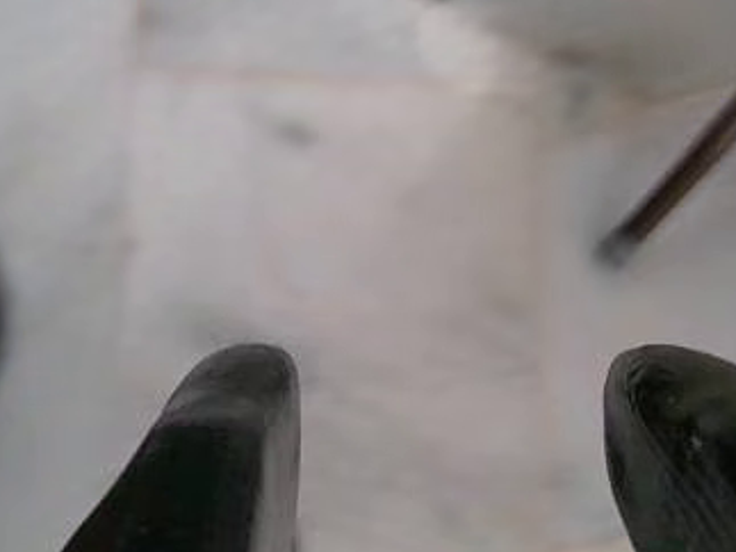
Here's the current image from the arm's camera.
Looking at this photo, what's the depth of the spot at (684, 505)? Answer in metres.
0.078
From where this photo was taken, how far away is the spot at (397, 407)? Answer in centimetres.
67.5
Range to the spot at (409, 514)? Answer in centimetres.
66.1
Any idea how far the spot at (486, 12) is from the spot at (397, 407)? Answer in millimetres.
332
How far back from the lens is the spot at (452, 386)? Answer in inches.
26.7
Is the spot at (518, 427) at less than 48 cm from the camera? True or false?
false
